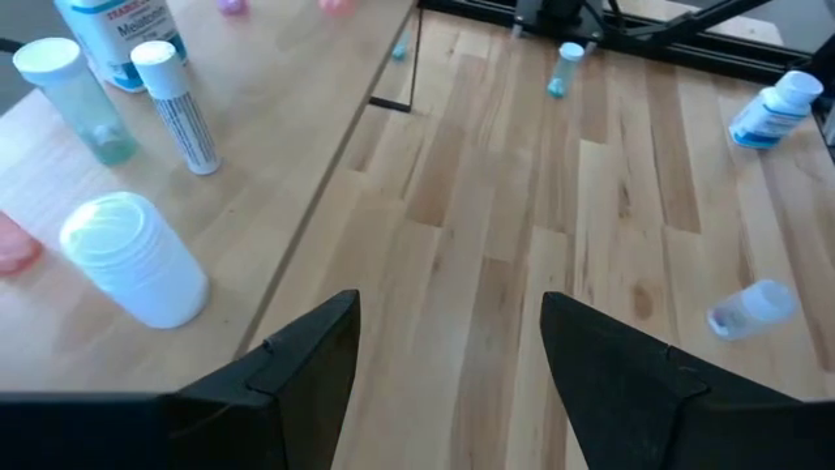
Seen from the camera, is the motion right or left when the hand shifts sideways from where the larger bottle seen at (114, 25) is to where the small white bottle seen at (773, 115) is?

right

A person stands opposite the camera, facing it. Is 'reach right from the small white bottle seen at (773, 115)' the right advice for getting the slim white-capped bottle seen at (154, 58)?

yes

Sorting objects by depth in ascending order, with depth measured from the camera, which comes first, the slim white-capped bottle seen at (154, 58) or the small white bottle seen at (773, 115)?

the slim white-capped bottle

